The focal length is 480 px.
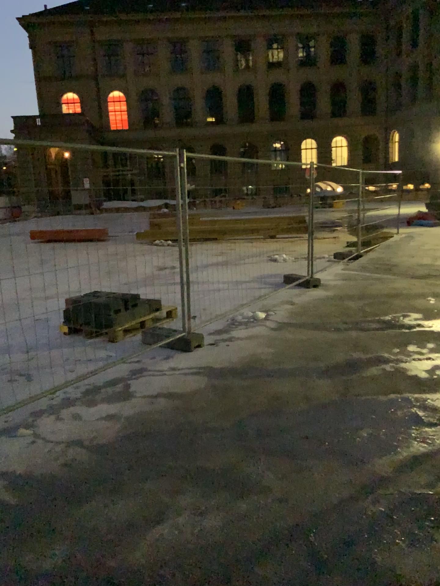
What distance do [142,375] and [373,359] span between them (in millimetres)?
2094

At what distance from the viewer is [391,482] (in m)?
2.59

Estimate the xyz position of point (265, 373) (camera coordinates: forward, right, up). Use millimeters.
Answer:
(4207, 406, -752)

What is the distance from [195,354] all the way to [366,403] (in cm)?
173

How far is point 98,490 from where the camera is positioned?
2607mm

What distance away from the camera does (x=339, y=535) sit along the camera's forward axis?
2.21 meters

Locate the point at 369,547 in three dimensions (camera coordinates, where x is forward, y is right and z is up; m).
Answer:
(2.14, 0.66, -1.15)

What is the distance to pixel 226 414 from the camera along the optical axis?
347 centimetres

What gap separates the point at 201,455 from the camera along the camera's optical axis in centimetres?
293

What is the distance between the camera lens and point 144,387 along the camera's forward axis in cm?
398

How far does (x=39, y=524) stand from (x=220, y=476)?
0.95m

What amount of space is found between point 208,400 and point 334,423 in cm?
96

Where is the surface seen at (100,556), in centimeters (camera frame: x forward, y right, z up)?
(213, -52, -119)

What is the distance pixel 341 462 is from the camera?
280 centimetres

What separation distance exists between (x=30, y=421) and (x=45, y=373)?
875mm

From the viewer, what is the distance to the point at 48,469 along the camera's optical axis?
9.24ft

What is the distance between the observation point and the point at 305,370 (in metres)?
4.22

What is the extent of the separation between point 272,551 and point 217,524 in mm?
303
